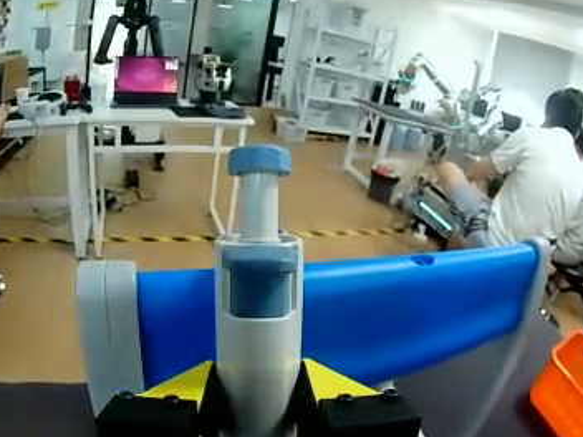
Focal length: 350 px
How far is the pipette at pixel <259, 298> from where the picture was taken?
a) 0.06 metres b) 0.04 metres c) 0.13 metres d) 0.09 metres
d) 0.09 metres
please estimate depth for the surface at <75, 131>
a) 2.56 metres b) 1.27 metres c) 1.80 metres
b) 1.27 metres
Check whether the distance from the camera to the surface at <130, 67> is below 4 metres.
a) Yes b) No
a) Yes
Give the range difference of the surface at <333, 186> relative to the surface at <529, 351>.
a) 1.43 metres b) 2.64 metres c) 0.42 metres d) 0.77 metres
b) 2.64 metres
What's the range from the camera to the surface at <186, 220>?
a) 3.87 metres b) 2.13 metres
b) 2.13 metres
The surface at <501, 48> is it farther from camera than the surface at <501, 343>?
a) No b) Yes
b) Yes
